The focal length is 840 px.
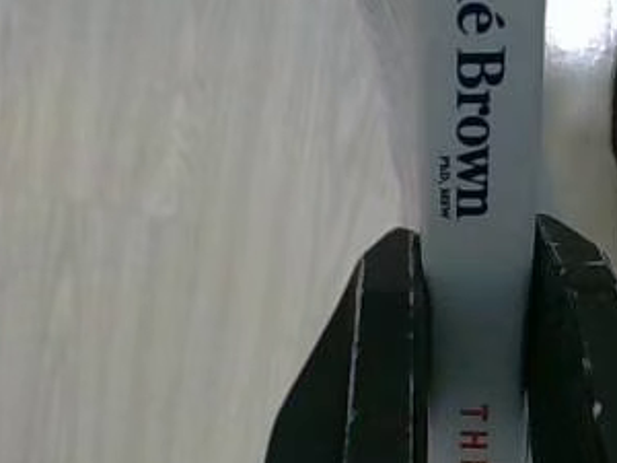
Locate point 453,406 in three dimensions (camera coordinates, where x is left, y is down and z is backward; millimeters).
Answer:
(-17, 20, -98)

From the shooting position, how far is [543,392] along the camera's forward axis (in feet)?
0.288

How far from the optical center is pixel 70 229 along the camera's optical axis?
860 mm

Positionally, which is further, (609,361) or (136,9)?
(136,9)

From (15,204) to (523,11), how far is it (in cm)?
85.0

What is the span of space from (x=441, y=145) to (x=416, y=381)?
0.023 m

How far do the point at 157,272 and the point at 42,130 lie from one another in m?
0.173

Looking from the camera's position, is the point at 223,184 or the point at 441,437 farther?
the point at 223,184

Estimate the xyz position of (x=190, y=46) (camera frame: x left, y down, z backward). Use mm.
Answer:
(102, -162, -748)

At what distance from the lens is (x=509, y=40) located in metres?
0.075

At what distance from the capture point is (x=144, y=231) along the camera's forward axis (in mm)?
834

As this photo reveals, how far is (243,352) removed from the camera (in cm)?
84.0

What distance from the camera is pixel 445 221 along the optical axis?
8.6 centimetres

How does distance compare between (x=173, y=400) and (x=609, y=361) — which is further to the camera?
(x=173, y=400)

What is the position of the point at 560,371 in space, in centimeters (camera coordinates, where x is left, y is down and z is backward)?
(-2.5, 1.4, -8.2)

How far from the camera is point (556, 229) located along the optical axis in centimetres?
9.2

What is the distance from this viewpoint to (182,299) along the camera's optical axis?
33.28 inches

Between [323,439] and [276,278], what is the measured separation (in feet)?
2.382

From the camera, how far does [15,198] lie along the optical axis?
86.8 centimetres

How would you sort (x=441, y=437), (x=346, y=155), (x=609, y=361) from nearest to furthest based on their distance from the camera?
(x=609, y=361)
(x=441, y=437)
(x=346, y=155)

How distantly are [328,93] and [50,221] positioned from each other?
32.1cm

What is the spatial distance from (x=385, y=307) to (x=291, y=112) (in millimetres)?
657

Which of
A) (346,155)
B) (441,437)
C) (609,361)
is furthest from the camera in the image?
(346,155)
